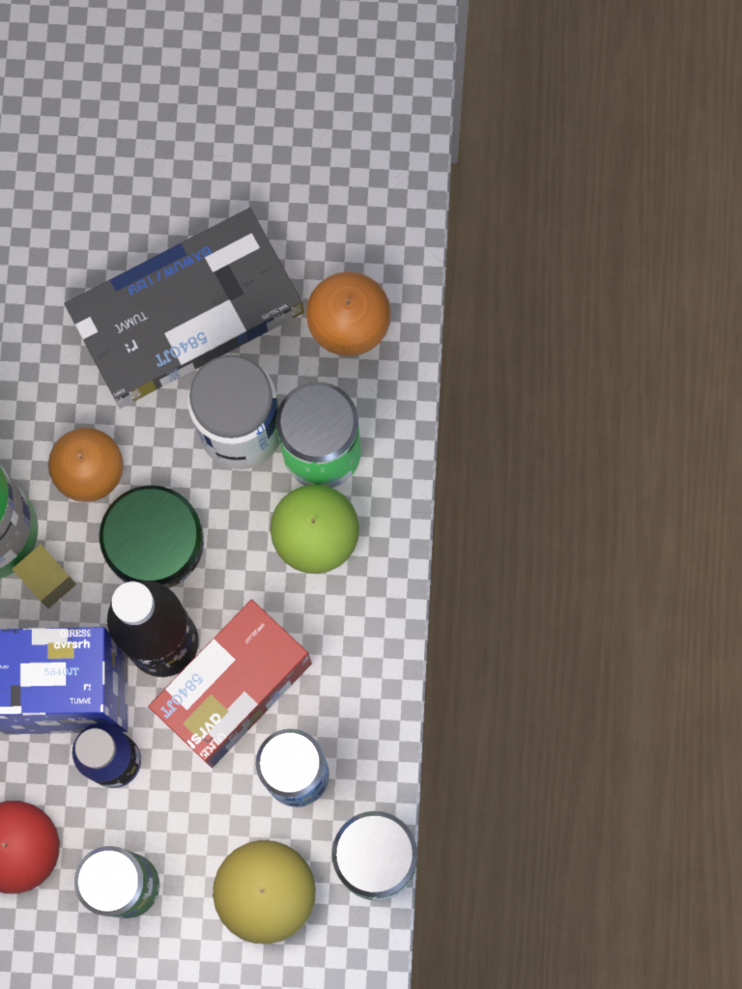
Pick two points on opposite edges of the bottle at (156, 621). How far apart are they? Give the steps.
Actual size ≈ 5.9 cm
Opposite edges: (124, 654), (178, 600)
Size in the image = √((178 − 124)² + (654 − 600)²) = 76 px
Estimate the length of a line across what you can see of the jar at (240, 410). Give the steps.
Actual size ≈ 7.0 cm
Opposite edges: (193, 422), (277, 401)
Size in the image = √((277 − 193)² + (422 − 401)²) = 87 px
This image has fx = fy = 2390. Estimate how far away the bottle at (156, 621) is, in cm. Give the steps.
Distance = focal length × actual size / size in the image = 2390 × 5.9 / 76 = 185.5 cm
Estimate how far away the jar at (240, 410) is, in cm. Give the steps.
Distance = focal length × actual size / size in the image = 2390 × 7.0 / 87 = 192.3 cm
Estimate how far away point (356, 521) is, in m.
1.965
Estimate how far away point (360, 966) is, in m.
1.940
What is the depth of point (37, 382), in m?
2.035
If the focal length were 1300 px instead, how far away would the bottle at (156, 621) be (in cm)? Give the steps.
Distance = focal length × actual size / size in the image = 1300 × 5.9 / 76 = 100.9 cm
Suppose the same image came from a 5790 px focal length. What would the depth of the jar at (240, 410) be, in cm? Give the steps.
Distance = focal length × actual size / size in the image = 5790 × 7.0 / 87 = 465.9 cm
